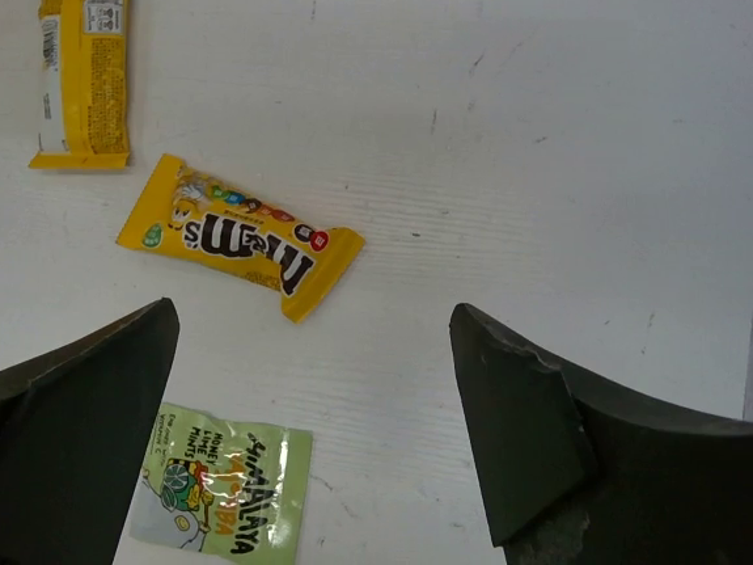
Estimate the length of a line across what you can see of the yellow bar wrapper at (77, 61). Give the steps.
Real size ~ 5.4 cm
Edge pixels: (43, 61), (128, 62)
Size in the image = sqrt((128 - 43)**2 + (62 - 61)**2) = 85 px
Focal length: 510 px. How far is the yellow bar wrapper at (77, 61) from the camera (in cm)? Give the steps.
Distance from the camera = focal length * real size / size in the image = 510 * 5.4 / 85 = 32.4 cm
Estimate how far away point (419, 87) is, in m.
0.310
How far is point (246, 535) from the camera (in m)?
0.313
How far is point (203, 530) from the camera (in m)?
0.318
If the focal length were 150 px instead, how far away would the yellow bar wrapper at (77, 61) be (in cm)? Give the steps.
Distance from the camera = focal length * real size / size in the image = 150 * 5.4 / 85 = 9.5 cm
